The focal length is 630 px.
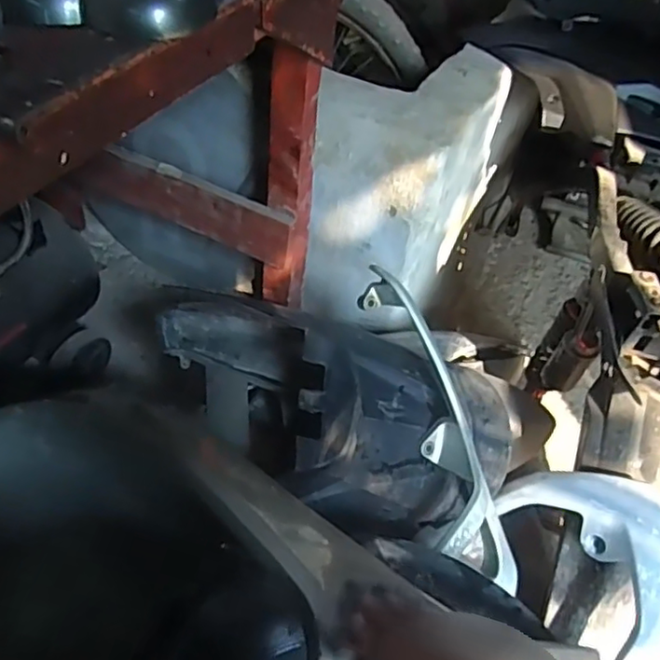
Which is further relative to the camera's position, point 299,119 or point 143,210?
point 143,210

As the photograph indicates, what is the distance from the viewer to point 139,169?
3.172 feet

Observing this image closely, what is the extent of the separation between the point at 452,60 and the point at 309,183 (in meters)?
0.291

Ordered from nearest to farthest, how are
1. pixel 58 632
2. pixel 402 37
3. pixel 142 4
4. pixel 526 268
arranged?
pixel 142 4 → pixel 58 632 → pixel 402 37 → pixel 526 268

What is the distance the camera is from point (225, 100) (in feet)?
3.011

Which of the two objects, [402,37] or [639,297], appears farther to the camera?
[402,37]

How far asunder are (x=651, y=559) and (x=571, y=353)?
0.276 metres

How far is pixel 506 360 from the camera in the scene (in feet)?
3.634

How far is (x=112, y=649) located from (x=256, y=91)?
702 millimetres

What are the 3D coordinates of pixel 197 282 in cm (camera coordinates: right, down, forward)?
(-25.2, -8.9, 119.1)

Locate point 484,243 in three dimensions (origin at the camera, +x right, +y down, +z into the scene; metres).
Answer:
(0.331, -0.185, 1.350)

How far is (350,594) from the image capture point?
1.276 feet

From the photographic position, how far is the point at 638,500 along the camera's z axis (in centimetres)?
71.4

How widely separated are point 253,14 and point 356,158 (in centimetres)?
31.1

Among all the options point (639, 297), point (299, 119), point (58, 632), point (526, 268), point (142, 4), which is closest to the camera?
point (142, 4)

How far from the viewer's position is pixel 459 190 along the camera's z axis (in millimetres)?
984

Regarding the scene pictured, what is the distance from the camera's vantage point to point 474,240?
131.6 cm

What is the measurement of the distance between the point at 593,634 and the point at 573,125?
2.237 ft

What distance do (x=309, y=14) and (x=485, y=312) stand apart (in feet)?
2.408

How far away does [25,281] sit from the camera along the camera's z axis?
0.843 metres

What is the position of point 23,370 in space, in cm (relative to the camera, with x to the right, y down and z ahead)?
(-44.6, 5.9, 91.6)

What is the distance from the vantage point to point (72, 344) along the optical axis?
3.058ft

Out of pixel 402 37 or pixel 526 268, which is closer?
pixel 402 37
